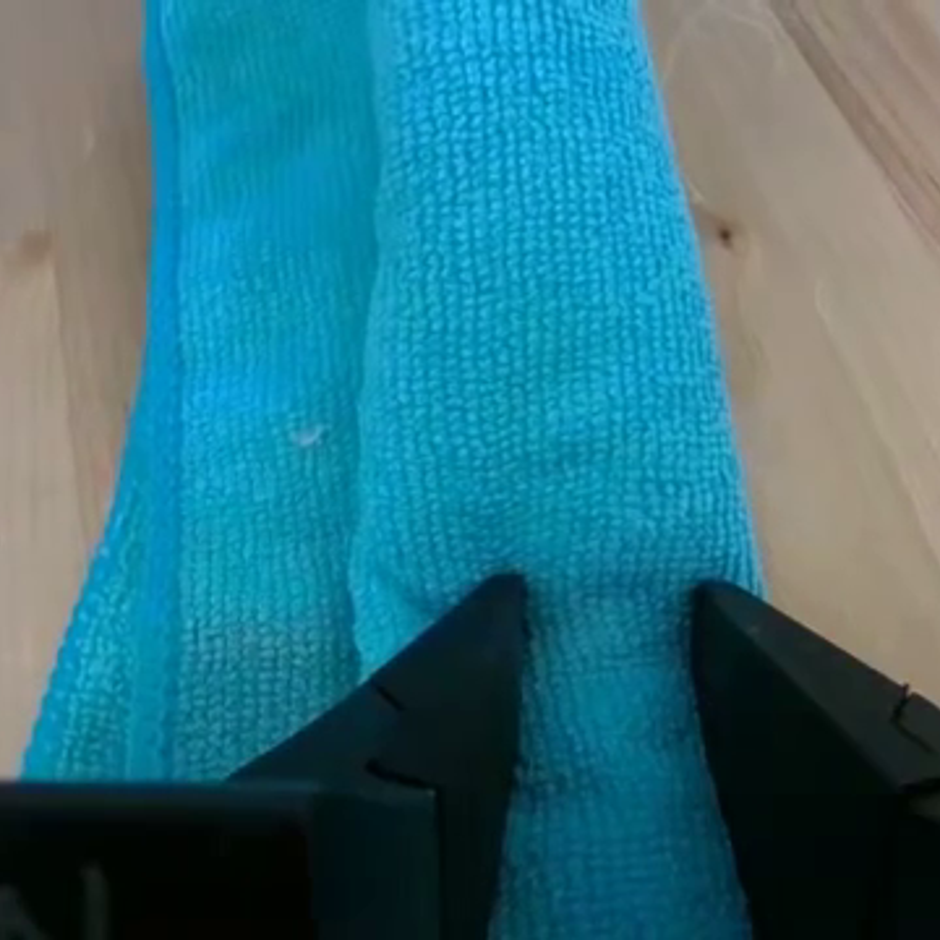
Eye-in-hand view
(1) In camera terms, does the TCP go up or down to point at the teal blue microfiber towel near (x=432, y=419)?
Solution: up
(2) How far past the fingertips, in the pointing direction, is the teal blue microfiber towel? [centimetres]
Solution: roughly 0.7 cm
